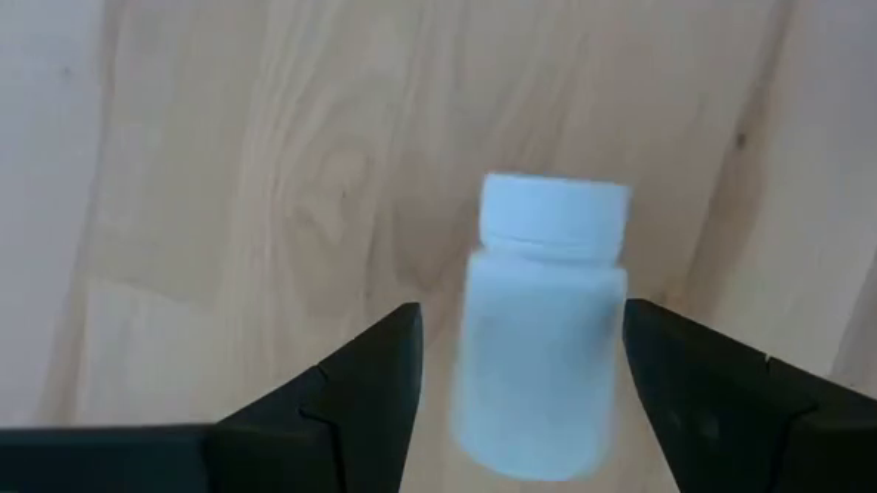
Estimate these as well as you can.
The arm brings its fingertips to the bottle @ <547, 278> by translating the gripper 0.6 centimeters right, 0.8 centimeters up and 0.3 centimeters forward.
